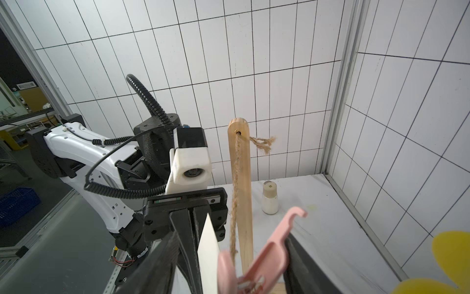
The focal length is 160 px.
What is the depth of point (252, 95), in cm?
61.7
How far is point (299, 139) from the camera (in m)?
0.718
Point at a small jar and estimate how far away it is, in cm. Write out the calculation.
Pixel: (270, 203)
Edges: (270, 180), (270, 214)
Apparent span = 214 - 180 = 34 px
True span ≈ 12.5 cm
Depth = focal length * true span / apparent span = 160 * 12.5 / 34 = 58.8 cm
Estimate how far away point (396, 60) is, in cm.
40.9
